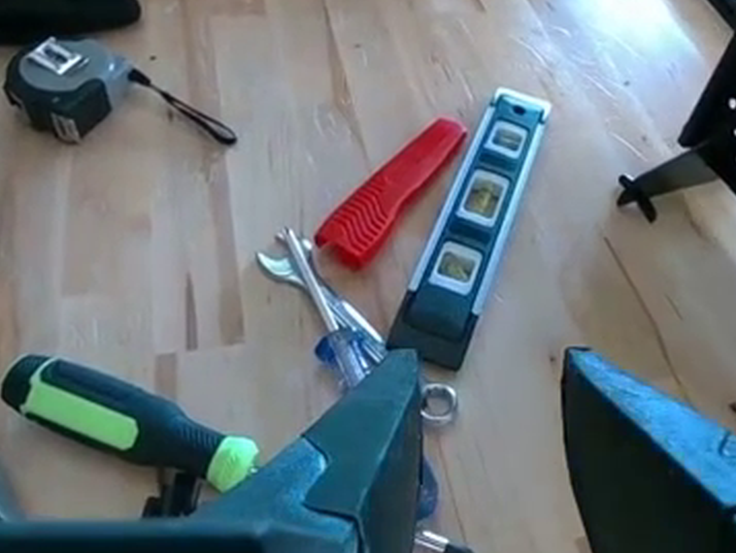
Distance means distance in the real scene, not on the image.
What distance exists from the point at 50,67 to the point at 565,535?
0.380m

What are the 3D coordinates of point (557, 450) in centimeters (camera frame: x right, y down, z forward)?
(9.2, 8.4, 31.7)

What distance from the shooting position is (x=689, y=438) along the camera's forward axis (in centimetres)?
7.0

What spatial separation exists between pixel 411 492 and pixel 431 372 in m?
0.250

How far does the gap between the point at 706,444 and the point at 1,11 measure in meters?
0.493

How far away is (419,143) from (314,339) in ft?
0.497

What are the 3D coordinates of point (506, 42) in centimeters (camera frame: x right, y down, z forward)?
(11.0, -18.6, 51.8)

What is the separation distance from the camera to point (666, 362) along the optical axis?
0.351 meters

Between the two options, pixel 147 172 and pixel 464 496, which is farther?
pixel 147 172

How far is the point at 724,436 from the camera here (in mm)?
71

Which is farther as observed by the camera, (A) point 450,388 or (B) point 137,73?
(B) point 137,73

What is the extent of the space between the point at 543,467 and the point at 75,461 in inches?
8.21

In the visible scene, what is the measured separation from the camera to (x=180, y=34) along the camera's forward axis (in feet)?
1.595

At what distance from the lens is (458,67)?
0.492 m

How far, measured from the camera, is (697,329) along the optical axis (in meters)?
0.366

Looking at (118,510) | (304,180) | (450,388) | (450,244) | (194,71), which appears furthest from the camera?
(194,71)

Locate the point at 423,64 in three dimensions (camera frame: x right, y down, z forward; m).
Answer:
(0.042, -0.157, 0.490)

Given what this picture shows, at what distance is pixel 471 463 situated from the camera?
1.020ft

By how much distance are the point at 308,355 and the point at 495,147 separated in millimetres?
184

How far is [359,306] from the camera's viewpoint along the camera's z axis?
0.359 meters

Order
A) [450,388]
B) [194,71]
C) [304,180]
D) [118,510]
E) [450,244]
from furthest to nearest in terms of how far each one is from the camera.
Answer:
1. [194,71]
2. [304,180]
3. [450,244]
4. [450,388]
5. [118,510]

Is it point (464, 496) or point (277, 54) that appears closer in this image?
point (464, 496)

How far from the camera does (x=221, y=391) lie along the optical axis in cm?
32.5
